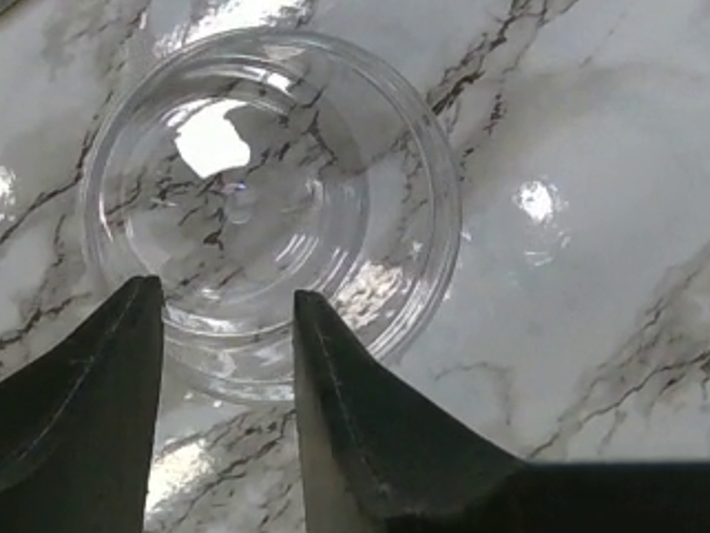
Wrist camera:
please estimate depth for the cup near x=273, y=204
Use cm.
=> Estimated at 24.6 centimeters.
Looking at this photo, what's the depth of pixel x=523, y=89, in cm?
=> 26.3 centimeters from the camera.
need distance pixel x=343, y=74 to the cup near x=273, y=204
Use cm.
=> Looks like 4.3 centimeters.
